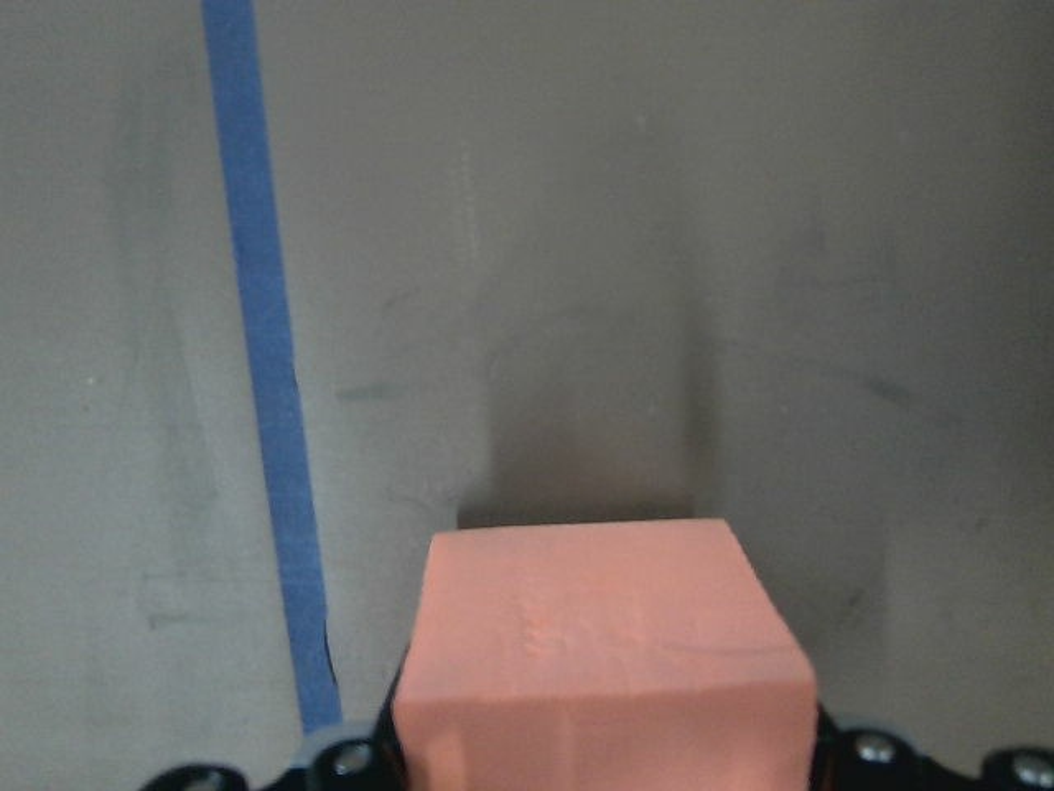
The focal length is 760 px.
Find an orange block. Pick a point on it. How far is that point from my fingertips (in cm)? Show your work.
Where the fingertips would meet: at (587, 673), depth ≈ 16.0 cm
Orange block: at (620, 655), depth ≈ 11.9 cm
Forward = object depth - fingertip depth = 11.9 - 16.0 = -4.1 cm
Right of the fingertips ≈ 0.2 cm
Down from the fingertips ≈ -1.8 cm
Straight-line distance = sqrt(forward^2 + right^2 + down^2) = sqrt((-4.1)^2 + 0.2^2 + (-1.8)^2) = 4.5 cm
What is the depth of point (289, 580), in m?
0.176
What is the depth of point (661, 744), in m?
0.112
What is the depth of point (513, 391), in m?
0.164
